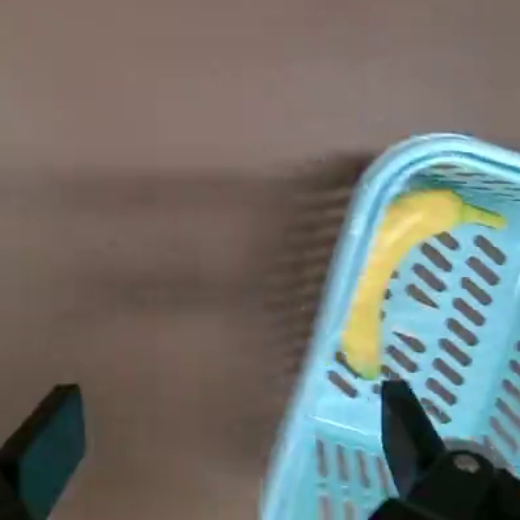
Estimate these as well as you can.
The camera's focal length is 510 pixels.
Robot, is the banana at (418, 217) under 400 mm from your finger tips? yep
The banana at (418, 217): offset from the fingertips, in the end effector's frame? 116 mm to the right, 24 mm up, 208 mm forward
